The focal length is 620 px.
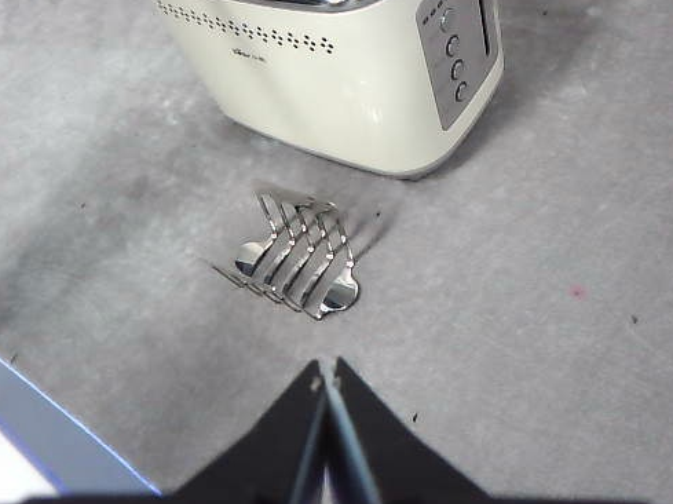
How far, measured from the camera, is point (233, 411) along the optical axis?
17.18 inches

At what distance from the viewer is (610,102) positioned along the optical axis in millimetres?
472

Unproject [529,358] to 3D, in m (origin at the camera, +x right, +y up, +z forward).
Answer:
(0.121, -0.067, 0.391)

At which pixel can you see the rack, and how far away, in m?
(296, 258), 0.489 m

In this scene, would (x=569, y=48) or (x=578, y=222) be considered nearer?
(x=578, y=222)

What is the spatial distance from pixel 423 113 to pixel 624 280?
16.9cm

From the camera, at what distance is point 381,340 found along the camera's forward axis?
429mm

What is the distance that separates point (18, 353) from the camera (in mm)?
526

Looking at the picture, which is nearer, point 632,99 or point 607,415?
point 607,415

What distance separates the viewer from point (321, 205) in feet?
1.479

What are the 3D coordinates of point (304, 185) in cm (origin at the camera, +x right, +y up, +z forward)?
(-2.7, 5.7, 52.7)

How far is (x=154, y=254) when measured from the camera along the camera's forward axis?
53.8 centimetres

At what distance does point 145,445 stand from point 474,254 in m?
0.272

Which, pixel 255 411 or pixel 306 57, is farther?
pixel 255 411

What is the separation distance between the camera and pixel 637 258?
1.323ft

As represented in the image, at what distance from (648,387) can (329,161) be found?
11.66 inches

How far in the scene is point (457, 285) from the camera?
0.433 metres

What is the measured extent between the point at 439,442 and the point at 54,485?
0.277 meters
